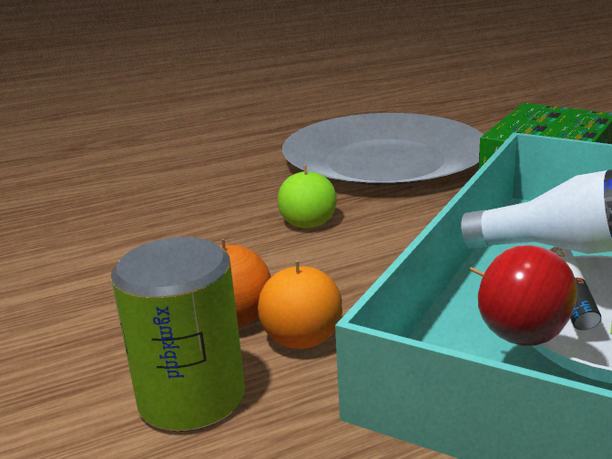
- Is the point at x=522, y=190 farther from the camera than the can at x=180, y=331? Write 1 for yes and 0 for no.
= 1
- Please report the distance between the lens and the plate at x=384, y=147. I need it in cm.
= 93.9
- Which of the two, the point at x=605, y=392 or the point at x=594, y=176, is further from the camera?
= point at x=594, y=176
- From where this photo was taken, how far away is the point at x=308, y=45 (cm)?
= 154.8
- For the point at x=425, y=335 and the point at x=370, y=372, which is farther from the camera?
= point at x=425, y=335
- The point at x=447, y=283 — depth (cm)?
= 62.2
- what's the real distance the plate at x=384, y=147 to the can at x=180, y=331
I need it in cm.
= 55.3
